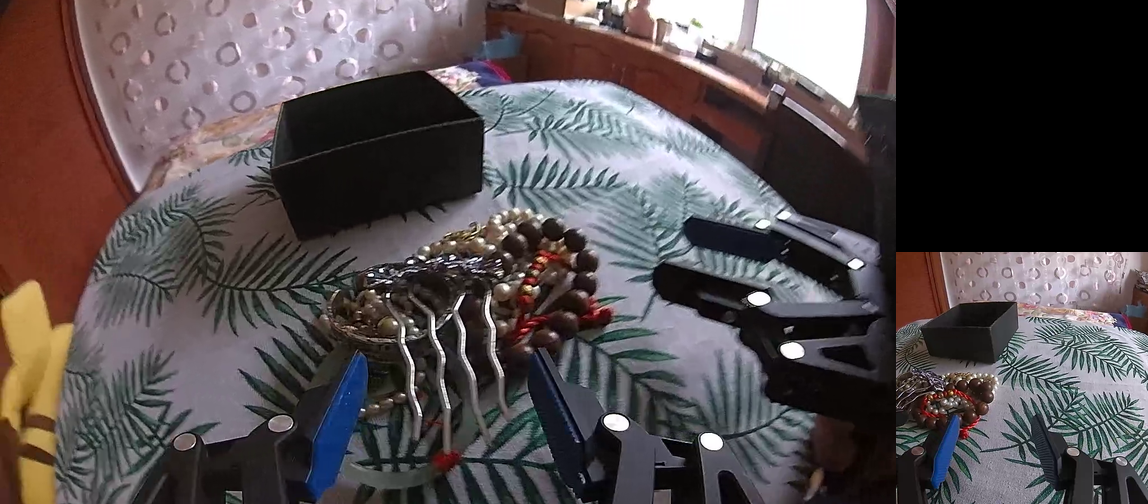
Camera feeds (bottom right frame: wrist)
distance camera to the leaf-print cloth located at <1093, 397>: 7.4 inches
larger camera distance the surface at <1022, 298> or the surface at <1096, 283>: The surface at <1022, 298>
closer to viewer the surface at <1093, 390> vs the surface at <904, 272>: The surface at <1093, 390>
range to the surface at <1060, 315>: 47.3 inches
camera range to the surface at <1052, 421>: 6.5 inches
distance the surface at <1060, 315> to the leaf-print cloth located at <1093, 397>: 44.9 inches
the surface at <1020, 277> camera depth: 72.5 inches
